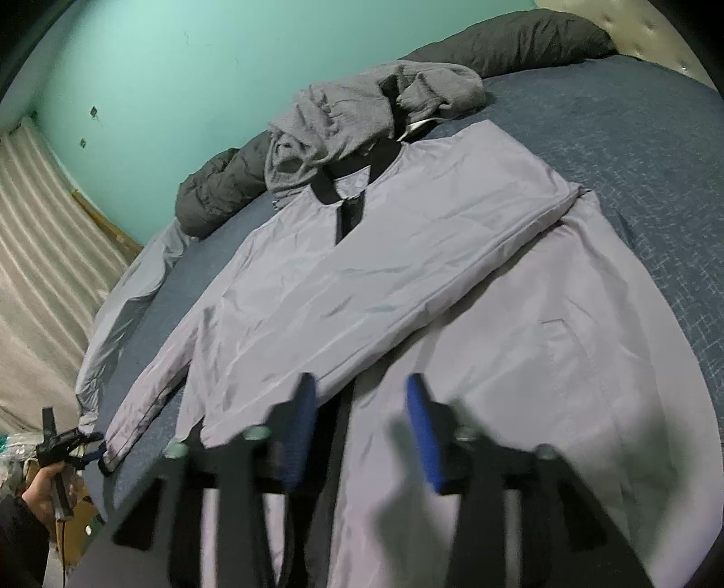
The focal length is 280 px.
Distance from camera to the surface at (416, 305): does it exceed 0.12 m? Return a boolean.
True

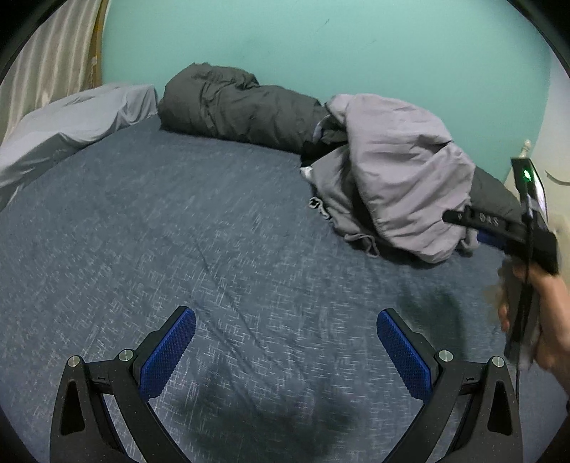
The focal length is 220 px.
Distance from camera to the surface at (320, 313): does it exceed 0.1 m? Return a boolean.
True

